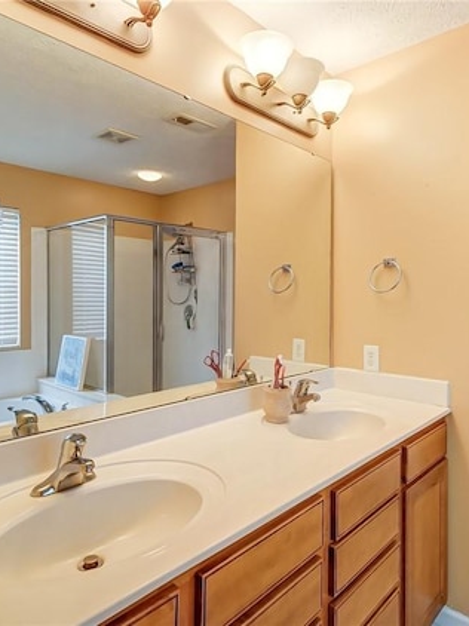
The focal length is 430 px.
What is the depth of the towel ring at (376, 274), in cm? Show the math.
Endpoints: (386, 257), (386, 293)
Physical span ≈ 15.7 cm
Apparent span = 293 - 257 = 36 px
Distance = focal length × physical span / apparent span = 430 × 15.7 / 36 = 187.5 cm
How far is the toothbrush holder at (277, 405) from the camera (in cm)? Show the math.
Endpoints: (277, 388), (277, 424)
Physical span ≈ 13.0 cm
Apparent span = 424 - 388 = 36 px
Distance = focal length × physical span / apparent span = 430 × 13.0 / 36 = 155.3 cm
